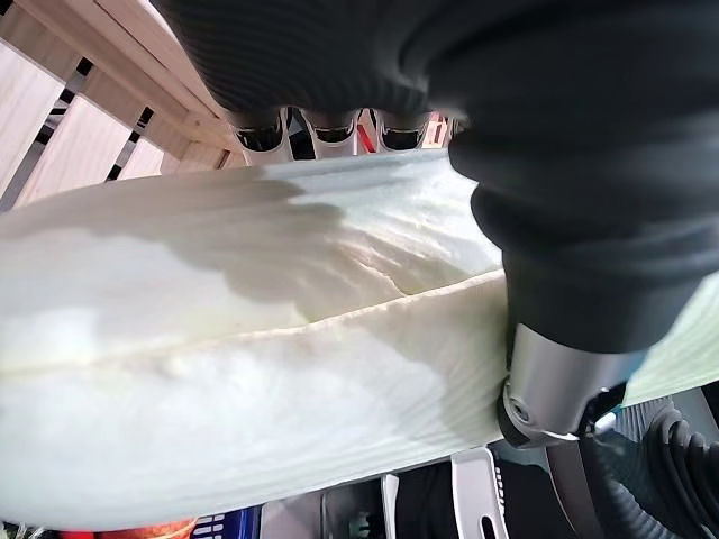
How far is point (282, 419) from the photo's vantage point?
7.9 cm

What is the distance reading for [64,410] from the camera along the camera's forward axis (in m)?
0.070

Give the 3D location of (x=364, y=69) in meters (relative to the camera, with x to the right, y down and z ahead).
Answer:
(-0.001, -0.042, 0.066)

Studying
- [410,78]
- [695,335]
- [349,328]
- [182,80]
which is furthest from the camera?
[182,80]

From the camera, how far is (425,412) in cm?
9.4

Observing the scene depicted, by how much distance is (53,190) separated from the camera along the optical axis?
0.403 meters

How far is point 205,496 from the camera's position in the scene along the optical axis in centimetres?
9.0

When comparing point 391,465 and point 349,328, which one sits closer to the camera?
point 349,328

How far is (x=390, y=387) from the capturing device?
86mm

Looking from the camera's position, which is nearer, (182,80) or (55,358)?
(55,358)

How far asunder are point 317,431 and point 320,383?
1.5 centimetres

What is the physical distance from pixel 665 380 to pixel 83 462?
0.155m

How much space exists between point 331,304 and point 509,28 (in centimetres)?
6.7

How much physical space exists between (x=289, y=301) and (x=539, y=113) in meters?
0.069

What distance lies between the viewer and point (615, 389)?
0.077 meters

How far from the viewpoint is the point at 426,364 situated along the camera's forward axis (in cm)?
8.7

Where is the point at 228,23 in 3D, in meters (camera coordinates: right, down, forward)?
(-0.024, -0.046, 0.060)

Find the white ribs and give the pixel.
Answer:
[246, 359]
